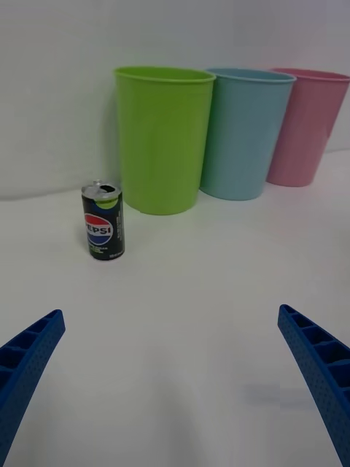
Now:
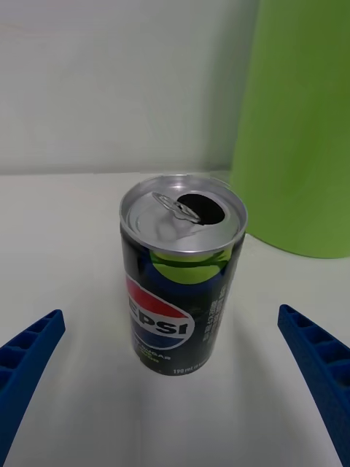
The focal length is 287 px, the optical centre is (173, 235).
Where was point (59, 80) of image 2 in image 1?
[17, 145]
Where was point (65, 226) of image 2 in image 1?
[37, 223]
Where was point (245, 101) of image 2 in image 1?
[120, 147]
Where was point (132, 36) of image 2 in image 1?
[56, 120]
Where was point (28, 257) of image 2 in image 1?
[23, 238]
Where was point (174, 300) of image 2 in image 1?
[104, 217]
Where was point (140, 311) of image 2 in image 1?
[93, 227]
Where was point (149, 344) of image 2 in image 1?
[98, 243]
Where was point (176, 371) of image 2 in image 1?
[110, 256]
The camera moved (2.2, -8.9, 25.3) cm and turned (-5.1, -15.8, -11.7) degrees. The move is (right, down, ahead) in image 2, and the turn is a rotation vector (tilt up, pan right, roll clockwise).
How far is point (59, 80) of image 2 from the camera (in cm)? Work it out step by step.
Match in image 1: (17, 145)
Lens distortion: small
With the camera's turn undone = (17, 145) rotated by (5.1, 15.8, 11.7) degrees = (126, 105)
Shift in x = 126 - 59 = 67 px
Pixels from centre = 126 - 173 = -47 px
Depth = (focal length · move right - pixels from centre · move ahead) / shift = (287 · 2.2 - (-47) · 25.3) / 67 = (631.4 - (-1189.1)) / 67 = 1820.5 / 67 = 27.2 cm
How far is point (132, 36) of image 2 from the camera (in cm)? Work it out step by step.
Match in image 1: (56, 120)
Lens distortion: small
With the camera's turn undone = (56, 120) rotated by (5.1, 15.8, 11.7) degrees = (165, 84)
Shift in y = 84 - 36 = 48 px
Pixels from centre = 84 - 235 = -151 px
Depth = (focal length · move down - pixels from centre · move ahead) / shift = (287 · (-8.9) - (-151) · 25.3) / 48 = (-2554.3 - (-3820.3)) / 48 = 1266 / 48 = 26.4 cm
